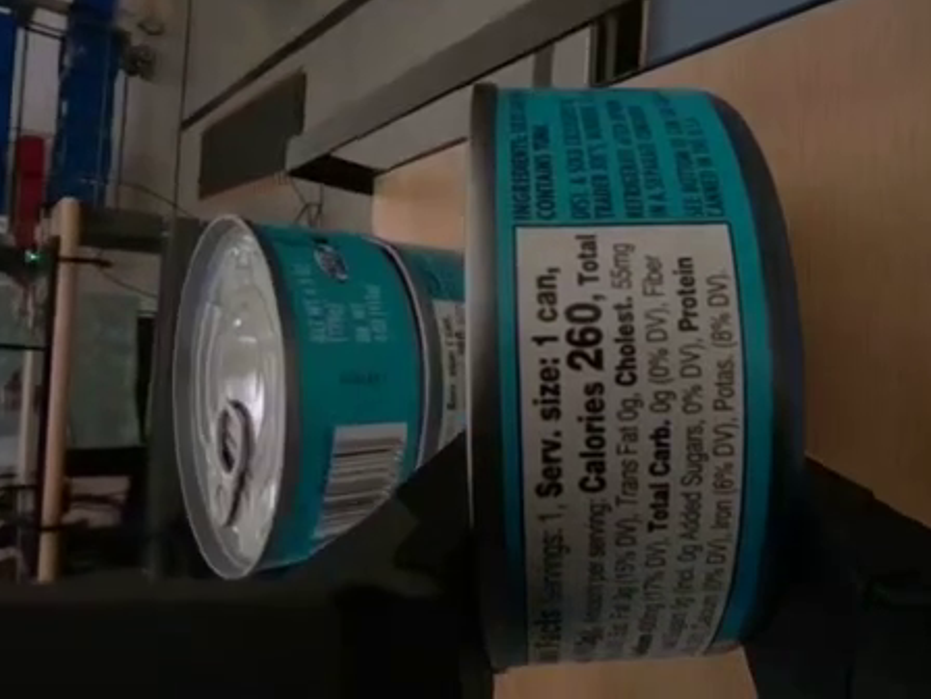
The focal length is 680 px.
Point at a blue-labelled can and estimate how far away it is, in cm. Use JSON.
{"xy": [632, 338], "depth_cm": 6.8}
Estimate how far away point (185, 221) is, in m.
2.386
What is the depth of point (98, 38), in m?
4.049
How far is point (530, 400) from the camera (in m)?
0.066
